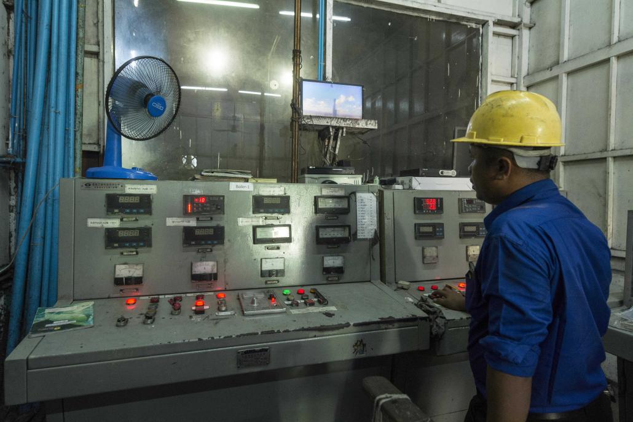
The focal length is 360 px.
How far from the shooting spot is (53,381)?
1.00 metres

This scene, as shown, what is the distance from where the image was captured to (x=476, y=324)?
953 millimetres

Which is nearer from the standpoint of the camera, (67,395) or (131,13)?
(67,395)

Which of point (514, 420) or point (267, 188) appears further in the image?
point (267, 188)

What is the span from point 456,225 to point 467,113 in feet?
5.28

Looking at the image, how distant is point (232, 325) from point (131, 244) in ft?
1.87

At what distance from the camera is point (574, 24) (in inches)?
110

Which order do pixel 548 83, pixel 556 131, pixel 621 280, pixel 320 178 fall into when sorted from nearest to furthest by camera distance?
pixel 556 131 < pixel 320 178 < pixel 621 280 < pixel 548 83

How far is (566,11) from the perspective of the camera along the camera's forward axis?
2.82 meters

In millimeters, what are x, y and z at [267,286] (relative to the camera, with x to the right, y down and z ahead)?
(-216, 334, 1604)

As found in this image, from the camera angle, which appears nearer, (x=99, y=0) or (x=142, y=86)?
(x=142, y=86)

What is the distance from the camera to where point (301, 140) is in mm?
2652

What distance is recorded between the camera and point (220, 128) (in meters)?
2.46

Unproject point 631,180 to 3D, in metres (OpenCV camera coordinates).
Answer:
(2.11, -0.20, 2.42)

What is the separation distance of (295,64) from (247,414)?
206 cm

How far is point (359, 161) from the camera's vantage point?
9.34 feet

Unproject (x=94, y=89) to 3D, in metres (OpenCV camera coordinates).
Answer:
(-1.36, -0.74, 2.22)

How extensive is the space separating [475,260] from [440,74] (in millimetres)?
1811

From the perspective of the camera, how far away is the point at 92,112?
2225mm

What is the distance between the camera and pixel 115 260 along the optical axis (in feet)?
4.72

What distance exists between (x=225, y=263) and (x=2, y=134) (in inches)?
58.3

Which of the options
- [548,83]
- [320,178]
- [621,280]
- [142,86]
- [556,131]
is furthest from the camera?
[548,83]

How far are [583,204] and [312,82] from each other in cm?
223
